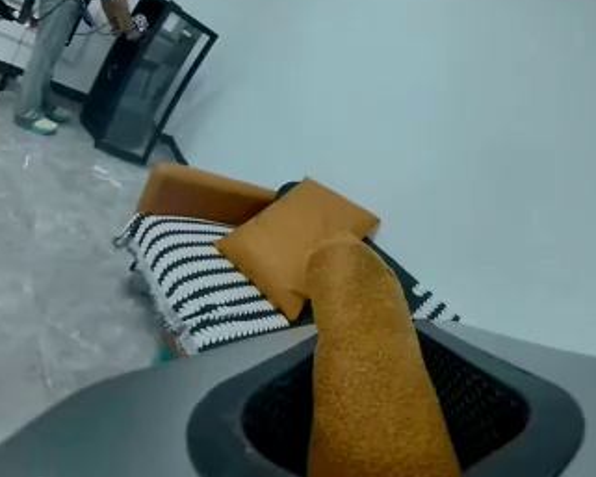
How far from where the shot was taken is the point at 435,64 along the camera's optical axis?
3.094ft

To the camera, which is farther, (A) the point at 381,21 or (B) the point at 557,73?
(A) the point at 381,21

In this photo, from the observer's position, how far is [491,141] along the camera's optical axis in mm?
811

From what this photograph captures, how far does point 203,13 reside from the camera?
1887mm

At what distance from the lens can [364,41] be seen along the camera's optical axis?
1.177 meters

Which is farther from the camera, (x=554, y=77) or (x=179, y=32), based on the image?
(x=179, y=32)

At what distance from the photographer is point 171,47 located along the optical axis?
1520mm

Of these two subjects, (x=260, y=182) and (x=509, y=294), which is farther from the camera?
(x=260, y=182)

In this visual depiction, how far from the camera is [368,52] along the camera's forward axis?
45.76 inches

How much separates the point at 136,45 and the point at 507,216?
2.213m

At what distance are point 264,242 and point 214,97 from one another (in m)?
1.605

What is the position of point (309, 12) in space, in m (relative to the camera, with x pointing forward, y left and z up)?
(1.458, 0.009, 1.427)

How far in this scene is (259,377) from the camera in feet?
0.257

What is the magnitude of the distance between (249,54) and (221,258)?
5.251 ft

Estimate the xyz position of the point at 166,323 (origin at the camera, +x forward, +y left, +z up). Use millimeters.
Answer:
(786, 364, -237)

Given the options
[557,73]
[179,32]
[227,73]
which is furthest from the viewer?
[227,73]

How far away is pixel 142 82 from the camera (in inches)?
63.16

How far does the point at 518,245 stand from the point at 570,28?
918 mm

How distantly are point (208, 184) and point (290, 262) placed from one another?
429 millimetres

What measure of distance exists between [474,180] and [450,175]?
96 mm

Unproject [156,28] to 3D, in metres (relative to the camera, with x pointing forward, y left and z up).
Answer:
(1.410, 0.935, 1.192)

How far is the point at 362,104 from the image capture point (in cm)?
117.6

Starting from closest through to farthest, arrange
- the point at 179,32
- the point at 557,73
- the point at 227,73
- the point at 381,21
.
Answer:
the point at 557,73
the point at 381,21
the point at 179,32
the point at 227,73
